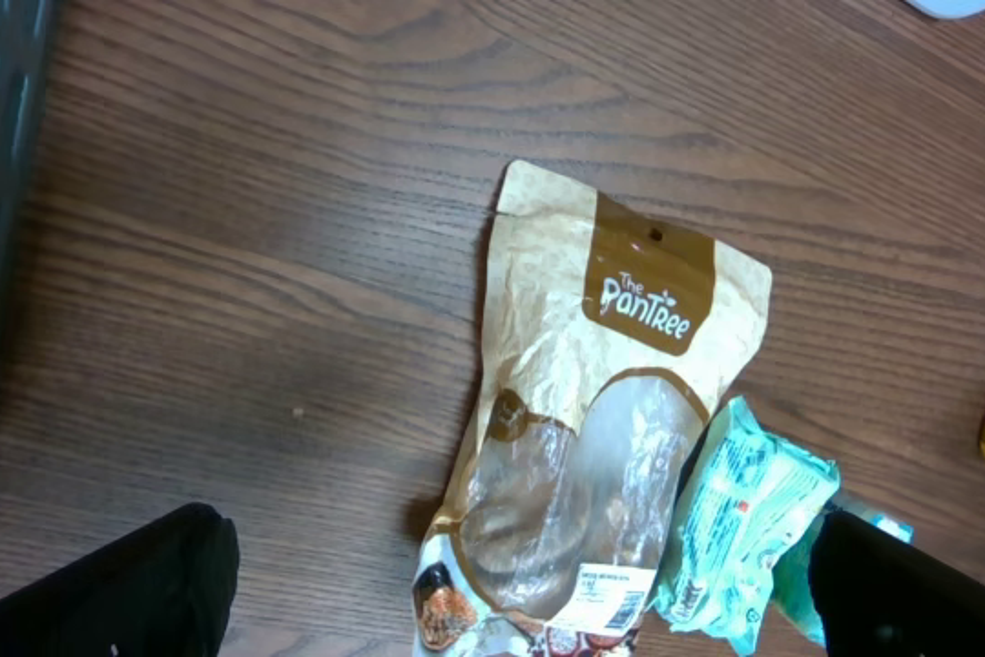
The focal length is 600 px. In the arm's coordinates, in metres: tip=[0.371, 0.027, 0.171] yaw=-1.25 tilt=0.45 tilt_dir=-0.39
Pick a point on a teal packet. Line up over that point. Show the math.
Teal packet: at (757, 491)
Where the gripper would land: (391, 357)
Error right in the picture ≈ 0.177 m
Error up in the picture ≈ -0.071 m
Picture right, in the arm's axes = (cos(yaw), sin(yaw)) = (cos(-1.25), sin(-1.25)) = (0.315, -0.949)
Picture up, in the arm's axes = (-sin(yaw), cos(yaw)) = (0.949, 0.315)
Move = error right · picture right + error up · picture up = 0.177 · (0.315, -0.949) + (-0.071) · (0.949, 0.315) = (-0.012, -0.190) m
Goal = tip + move = (0.371, 0.027) + (-0.012, -0.190) = (0.359, -0.163) m
Distance to move = √((-0.012)² + (-0.190)²) = 0.190 m
Lined up before the move (within 0.02 m)? 0.190 ≥ 0.02, so no
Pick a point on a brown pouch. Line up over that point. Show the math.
Brown pouch: at (624, 300)
Where the gripper would land: (391, 357)
Error right in the picture ≈ 0.098 m
Error up in the picture ≈ 0.026 m
Picture right, in the arm's axes = (cos(yaw), sin(yaw)) = (cos(-1.25), sin(-1.25)) = (0.315, -0.949)
Picture up, in the arm's axes = (-sin(yaw), cos(yaw)) = (0.949, 0.315)
Move = error right · picture right + error up · picture up = 0.098 · (0.315, -0.949) + 0.026 · (0.949, 0.315) = (0.056, -0.085) m
Goal = tip + move = (0.371, 0.027) + (0.056, -0.085) = (0.427, -0.058) m
Distance to move = √(0.056² + (-0.085)²) = 0.102 m
Lined up before the move (within 0.02 m)? 0.102 ≥ 0.02, so no
